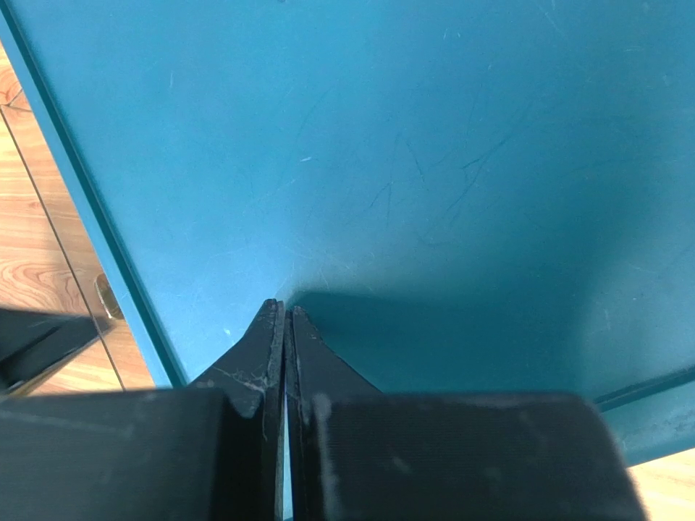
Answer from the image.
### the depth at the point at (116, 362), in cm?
Approx. 38.6 centimeters

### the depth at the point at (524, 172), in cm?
Approx. 12.6 centimeters

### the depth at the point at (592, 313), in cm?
Approx. 12.2 centimeters

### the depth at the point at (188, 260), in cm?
Approx. 16.3 centimeters

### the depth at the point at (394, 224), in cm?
Approx. 13.8 centimeters

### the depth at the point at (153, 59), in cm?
Approx. 16.4 centimeters

